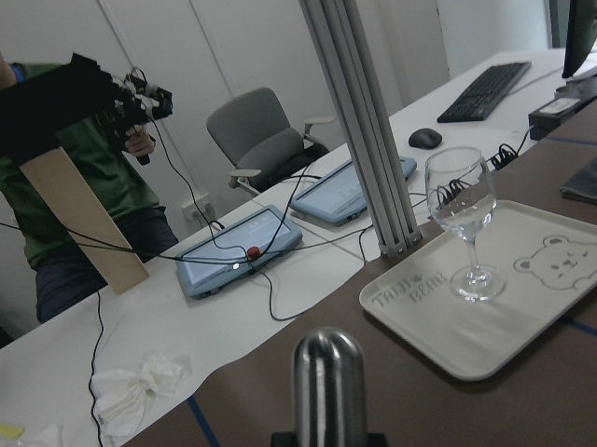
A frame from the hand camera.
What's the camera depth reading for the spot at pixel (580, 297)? Around 51.0 centimetres.
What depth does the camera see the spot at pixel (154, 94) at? Around 111.1 centimetres.
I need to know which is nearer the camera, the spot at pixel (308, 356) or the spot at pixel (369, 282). The spot at pixel (308, 356).
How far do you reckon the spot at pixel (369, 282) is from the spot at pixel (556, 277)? Around 24.3 centimetres.
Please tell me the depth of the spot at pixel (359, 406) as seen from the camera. Around 13.6 centimetres.
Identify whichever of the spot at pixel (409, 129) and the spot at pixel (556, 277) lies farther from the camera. The spot at pixel (409, 129).
